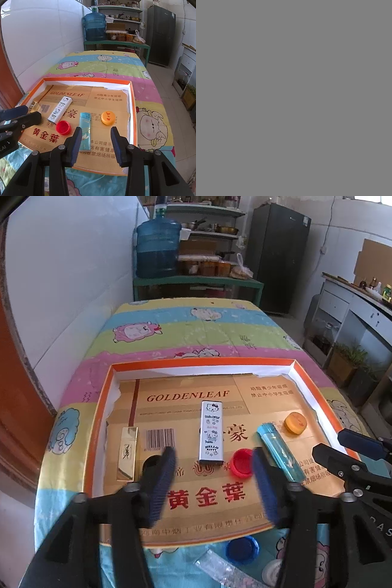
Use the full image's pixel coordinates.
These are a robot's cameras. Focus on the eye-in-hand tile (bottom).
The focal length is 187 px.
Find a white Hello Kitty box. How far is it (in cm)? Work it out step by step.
Pixel: (211, 434)
Opposite edges: (199, 432), (222, 432)
Size in pixels = 222 - 199 = 23 px
Physical size ~ 2.5 cm
Distance from the camera = focal length * physical size / size in pixels = 187 * 2.5 / 23 = 20.3 cm
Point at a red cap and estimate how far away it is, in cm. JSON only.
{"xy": [242, 463], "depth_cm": 18.8}
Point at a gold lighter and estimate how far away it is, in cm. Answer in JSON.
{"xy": [125, 452], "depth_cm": 16.4}
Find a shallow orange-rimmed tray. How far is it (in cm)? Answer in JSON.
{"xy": [101, 407], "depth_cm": 19.0}
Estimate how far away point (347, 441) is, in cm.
15.3
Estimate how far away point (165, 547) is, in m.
0.10
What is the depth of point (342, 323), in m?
1.06
